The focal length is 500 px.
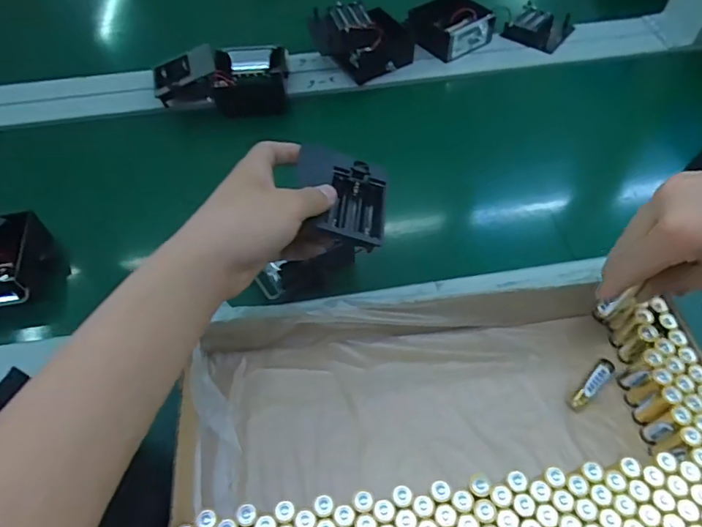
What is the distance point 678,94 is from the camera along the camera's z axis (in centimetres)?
80.7

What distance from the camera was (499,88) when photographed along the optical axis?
1169 mm

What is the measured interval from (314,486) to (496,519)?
0.129 m

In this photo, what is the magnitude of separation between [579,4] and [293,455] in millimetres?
1133

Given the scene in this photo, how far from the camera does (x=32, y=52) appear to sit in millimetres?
1385

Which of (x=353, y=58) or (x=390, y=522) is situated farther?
(x=353, y=58)

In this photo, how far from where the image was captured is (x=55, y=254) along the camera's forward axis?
0.501 metres

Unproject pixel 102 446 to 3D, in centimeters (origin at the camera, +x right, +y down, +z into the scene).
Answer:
(-12.7, 9.3, 25.5)

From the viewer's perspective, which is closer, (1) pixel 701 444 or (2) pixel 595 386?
(1) pixel 701 444

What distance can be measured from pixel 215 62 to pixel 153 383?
46.1cm

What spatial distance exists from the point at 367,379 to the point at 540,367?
0.140 meters

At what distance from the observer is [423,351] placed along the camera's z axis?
405 mm

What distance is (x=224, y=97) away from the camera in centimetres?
62.0

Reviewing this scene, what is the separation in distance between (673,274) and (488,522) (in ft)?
0.669

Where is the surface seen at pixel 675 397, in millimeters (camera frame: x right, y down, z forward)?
(224, 93, 344)

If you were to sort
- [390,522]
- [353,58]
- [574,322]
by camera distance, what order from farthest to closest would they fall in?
[353,58] → [574,322] → [390,522]

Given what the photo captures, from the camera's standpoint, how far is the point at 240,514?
1.017 feet

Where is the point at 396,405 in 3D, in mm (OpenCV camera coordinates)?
(35, 110, 385)

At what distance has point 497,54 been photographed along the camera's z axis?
67.1 cm

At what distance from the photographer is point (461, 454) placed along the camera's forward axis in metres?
0.370

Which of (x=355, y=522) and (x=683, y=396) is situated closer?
(x=355, y=522)

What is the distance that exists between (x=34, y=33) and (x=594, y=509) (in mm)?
1686

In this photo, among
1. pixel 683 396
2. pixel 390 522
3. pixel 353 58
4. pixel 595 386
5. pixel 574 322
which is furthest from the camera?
pixel 353 58
